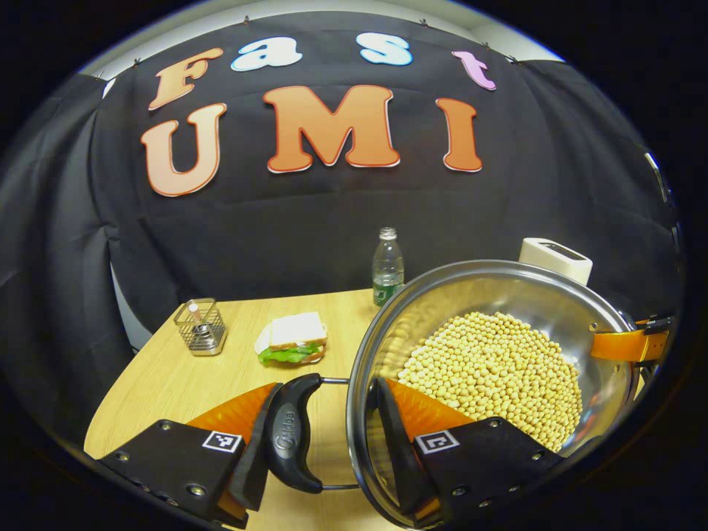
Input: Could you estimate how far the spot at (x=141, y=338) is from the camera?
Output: about 23.5 inches
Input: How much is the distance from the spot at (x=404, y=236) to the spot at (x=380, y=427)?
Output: about 25.0 inches
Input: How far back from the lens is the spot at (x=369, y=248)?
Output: about 27.1 inches
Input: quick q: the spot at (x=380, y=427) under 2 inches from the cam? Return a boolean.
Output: false
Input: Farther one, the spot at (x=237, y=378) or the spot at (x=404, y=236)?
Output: the spot at (x=404, y=236)
